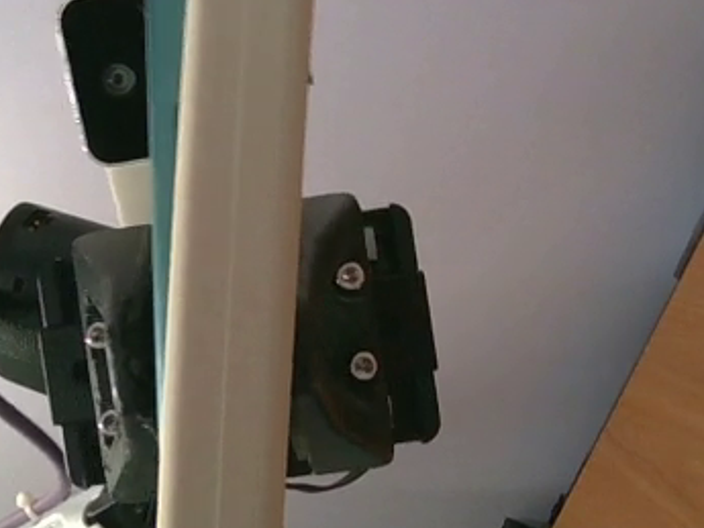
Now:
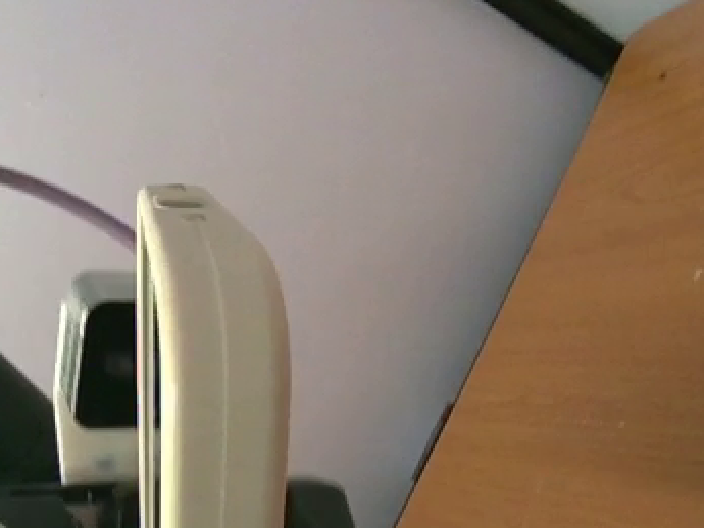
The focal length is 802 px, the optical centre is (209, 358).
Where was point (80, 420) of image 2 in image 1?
moved
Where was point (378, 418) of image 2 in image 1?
[629, 208]
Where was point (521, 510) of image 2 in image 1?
out of view
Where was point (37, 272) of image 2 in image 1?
hidden
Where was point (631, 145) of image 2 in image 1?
out of view
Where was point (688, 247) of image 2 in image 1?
out of view
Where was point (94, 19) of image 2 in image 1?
out of view
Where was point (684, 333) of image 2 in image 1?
out of view
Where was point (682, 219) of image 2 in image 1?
out of view
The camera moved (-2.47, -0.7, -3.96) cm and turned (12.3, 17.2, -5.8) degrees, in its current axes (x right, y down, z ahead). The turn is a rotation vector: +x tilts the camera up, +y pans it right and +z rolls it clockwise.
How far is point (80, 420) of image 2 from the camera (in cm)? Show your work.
Same point in image 1: it moved, so can't triangulate
Estimated depth ~ 23.9 cm
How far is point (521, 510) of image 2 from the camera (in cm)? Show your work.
Same point in image 1: out of view, so can't triangulate
Estimated depth ~ 55.4 cm
